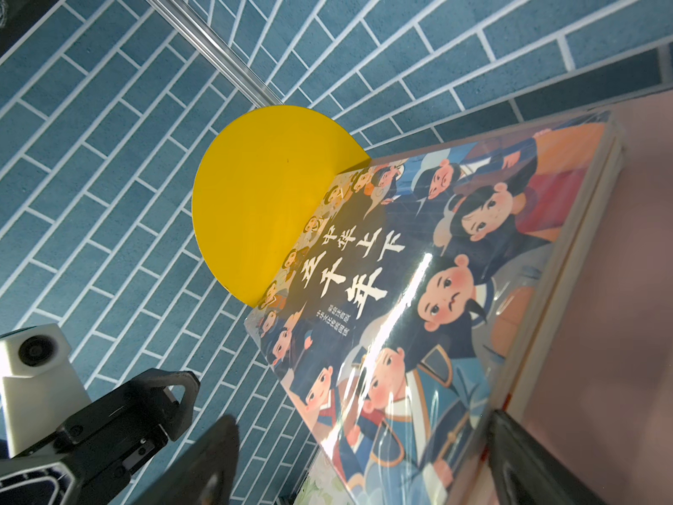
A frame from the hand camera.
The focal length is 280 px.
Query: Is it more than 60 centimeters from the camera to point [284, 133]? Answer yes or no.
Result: No.
